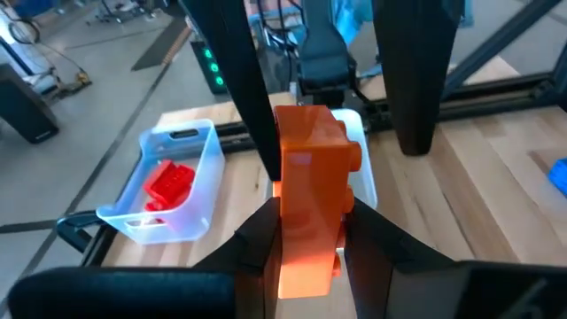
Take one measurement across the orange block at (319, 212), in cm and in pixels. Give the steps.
Actual span ≈ 7.2 cm
Endpoints: (317, 106), (321, 295)
Span in pixels = √((321 - 317)² + (295 - 106)²) = 189 px
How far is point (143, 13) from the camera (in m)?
5.005
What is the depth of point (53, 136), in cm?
261.2
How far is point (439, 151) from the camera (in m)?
0.434
